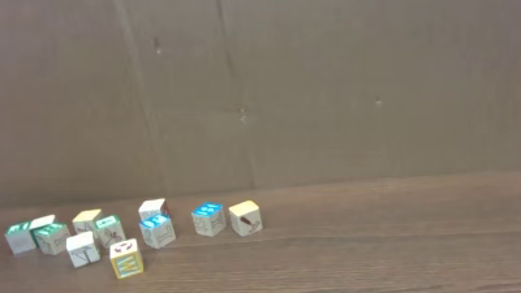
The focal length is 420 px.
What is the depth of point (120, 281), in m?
0.473
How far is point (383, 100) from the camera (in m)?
0.577
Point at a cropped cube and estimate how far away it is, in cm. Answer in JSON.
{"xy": [209, 216], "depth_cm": 53.0}
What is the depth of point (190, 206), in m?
0.633
